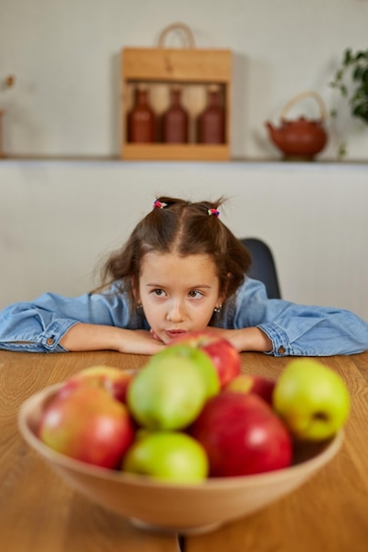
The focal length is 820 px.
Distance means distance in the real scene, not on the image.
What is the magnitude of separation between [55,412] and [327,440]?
29 cm

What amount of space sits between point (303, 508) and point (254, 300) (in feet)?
3.14

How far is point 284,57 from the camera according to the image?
3.63m

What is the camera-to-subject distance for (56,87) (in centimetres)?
362

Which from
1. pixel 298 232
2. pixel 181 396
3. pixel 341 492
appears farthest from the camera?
pixel 298 232

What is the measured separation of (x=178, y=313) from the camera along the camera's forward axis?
5.46ft

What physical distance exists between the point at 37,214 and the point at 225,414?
2.66 meters

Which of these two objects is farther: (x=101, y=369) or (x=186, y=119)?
(x=186, y=119)

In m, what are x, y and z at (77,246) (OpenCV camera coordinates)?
(-0.44, -0.12, 3.40)

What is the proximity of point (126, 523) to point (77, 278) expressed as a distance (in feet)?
8.36

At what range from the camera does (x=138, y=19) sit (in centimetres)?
358

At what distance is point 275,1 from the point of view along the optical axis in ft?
11.7

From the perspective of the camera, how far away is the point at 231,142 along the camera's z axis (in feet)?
12.2

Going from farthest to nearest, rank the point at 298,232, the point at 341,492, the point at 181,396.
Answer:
the point at 298,232 → the point at 341,492 → the point at 181,396

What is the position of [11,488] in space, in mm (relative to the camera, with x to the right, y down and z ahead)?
(-211, 259, 1003)

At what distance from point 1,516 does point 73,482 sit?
0.49ft

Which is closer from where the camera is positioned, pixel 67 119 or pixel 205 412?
pixel 205 412

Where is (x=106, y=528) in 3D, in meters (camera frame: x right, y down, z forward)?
(-0.08, 0.28, 0.90)

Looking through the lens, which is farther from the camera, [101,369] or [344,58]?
[344,58]

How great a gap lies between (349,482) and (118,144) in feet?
9.28

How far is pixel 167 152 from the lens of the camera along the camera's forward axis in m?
3.51

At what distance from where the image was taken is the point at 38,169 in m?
3.34

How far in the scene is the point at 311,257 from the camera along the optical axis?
11.3ft
